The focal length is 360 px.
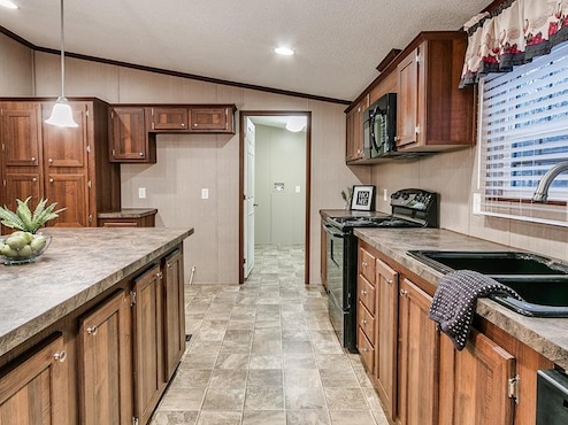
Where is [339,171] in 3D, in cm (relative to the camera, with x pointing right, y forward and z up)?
(72, 456, 53)

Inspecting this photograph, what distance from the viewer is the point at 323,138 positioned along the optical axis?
4.52 meters

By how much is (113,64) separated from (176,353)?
3.51 m

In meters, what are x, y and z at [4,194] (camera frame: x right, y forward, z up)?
(-2.91, 3.84, 0.20)

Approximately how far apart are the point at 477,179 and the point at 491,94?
495 mm

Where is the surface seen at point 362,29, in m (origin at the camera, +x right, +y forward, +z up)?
(0.54, 2.38, 1.26)

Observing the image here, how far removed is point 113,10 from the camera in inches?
111

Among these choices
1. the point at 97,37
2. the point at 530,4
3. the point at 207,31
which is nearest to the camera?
the point at 530,4

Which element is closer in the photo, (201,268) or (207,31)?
(207,31)

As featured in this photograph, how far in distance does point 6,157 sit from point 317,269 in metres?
3.67

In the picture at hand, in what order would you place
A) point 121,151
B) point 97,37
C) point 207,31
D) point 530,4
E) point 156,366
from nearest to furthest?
1. point 530,4
2. point 156,366
3. point 207,31
4. point 97,37
5. point 121,151

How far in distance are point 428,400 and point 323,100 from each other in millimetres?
3700

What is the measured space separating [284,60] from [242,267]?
2521 millimetres

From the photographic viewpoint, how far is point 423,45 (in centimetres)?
206

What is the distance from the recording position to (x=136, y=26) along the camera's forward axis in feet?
10.1

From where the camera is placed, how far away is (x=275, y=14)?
7.80ft

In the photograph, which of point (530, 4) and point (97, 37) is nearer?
point (530, 4)

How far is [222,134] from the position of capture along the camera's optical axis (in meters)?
4.43

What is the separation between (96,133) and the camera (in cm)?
390

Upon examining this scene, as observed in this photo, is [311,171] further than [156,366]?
Yes

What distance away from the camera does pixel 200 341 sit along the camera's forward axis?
9.90ft

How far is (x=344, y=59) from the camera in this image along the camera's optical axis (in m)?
2.99

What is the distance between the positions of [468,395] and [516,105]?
1418mm
